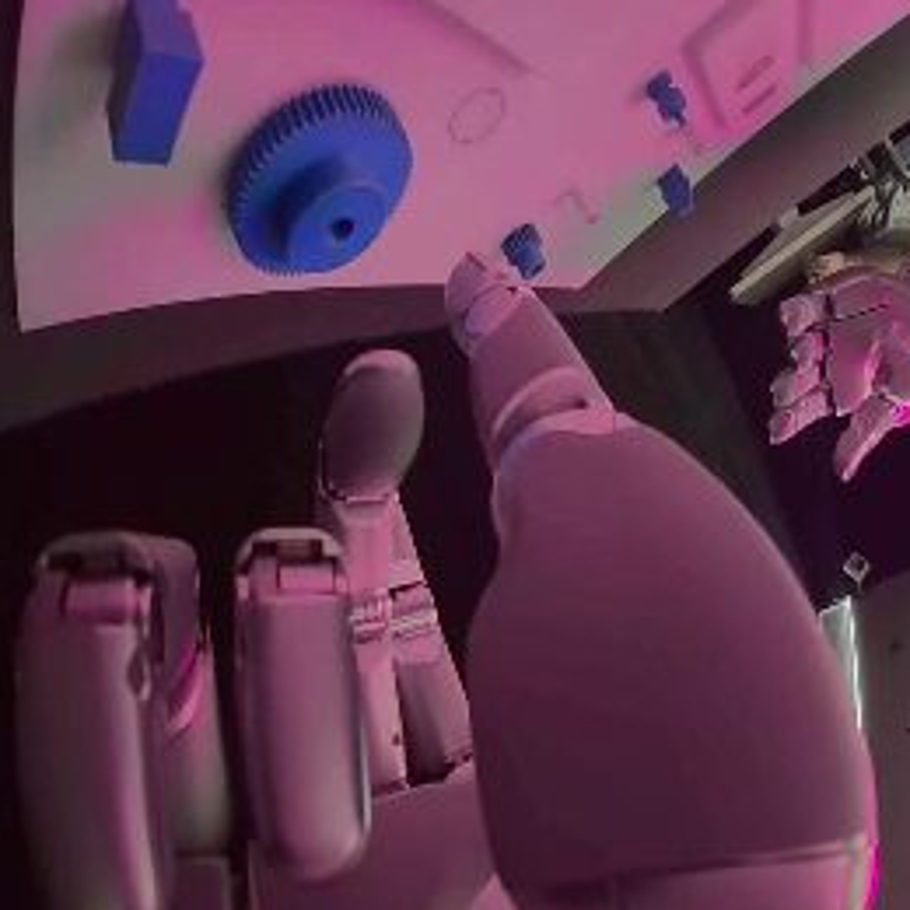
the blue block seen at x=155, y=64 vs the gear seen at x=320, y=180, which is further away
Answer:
the gear
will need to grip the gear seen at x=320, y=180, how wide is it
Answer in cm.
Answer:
5.7 cm
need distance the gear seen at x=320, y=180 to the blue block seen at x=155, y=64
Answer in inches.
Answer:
2.5 in
